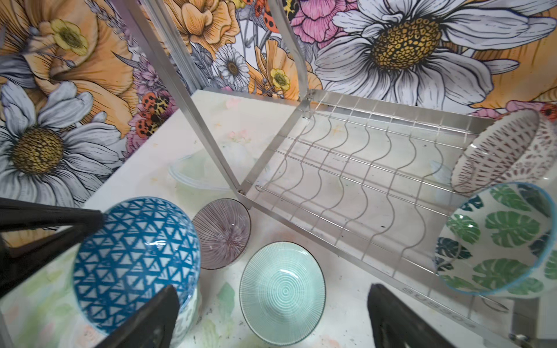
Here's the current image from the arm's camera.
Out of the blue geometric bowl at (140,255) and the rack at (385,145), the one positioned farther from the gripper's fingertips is the rack.
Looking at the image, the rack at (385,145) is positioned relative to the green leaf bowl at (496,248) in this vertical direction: up.
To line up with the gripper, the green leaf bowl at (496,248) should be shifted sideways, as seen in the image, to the left.
